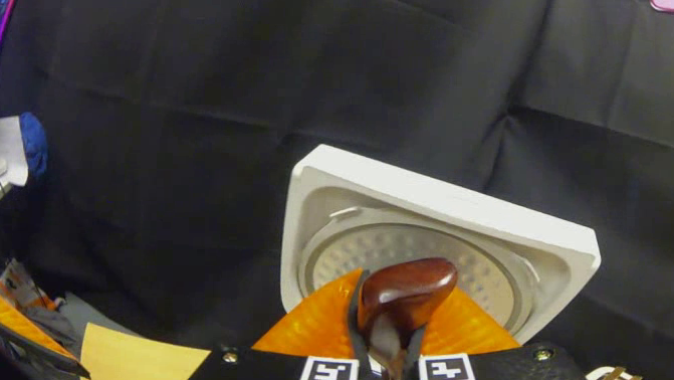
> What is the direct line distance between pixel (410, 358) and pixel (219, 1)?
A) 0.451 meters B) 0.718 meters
B) 0.718 meters
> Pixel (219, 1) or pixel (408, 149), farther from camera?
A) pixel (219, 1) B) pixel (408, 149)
B) pixel (408, 149)
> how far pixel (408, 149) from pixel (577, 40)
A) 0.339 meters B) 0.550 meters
B) 0.550 meters
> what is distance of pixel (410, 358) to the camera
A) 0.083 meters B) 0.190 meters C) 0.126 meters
A) 0.083 meters
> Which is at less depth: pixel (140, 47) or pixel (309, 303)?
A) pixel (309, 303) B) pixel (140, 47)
A) pixel (309, 303)
